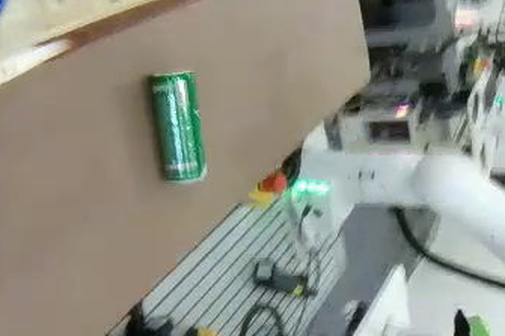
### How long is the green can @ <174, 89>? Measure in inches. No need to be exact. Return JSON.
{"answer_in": 5}

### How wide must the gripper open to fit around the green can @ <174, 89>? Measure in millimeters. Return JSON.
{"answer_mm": 48}

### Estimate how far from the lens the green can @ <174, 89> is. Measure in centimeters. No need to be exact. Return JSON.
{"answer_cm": 61}

